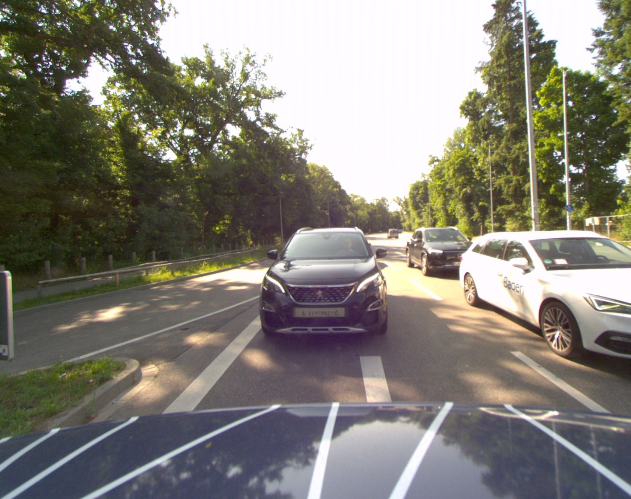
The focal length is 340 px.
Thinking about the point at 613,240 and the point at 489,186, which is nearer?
the point at 613,240

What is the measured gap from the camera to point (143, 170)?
24.5m

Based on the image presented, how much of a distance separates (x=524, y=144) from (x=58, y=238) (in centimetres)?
3899

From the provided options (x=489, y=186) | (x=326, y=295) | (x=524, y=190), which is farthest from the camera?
(x=489, y=186)

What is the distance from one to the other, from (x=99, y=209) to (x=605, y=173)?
38294mm

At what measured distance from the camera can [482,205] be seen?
46.2m

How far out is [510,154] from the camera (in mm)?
35530

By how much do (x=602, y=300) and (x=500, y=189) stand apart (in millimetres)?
44570

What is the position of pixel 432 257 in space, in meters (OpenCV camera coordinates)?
(3.71, 0.23, 10.30)

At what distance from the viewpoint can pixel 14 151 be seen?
13.0m

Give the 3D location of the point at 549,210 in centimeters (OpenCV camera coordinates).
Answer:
(2314, -391, 3152)

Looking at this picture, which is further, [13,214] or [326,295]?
[13,214]

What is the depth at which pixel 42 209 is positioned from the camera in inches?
572

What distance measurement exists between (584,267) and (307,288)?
438 cm

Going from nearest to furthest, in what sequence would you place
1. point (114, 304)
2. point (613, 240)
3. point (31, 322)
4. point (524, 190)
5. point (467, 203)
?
point (31, 322) → point (114, 304) → point (613, 240) → point (524, 190) → point (467, 203)

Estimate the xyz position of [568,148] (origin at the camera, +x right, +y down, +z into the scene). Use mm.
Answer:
(20414, -8083, 25398)

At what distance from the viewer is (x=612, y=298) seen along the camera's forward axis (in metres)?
3.34

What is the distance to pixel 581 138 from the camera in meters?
29.2

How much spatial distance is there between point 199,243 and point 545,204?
32.6 meters

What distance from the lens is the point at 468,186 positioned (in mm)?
44727

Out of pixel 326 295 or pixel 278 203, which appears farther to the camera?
pixel 278 203

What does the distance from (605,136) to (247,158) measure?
3190 centimetres

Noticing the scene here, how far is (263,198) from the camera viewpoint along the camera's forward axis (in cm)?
4514
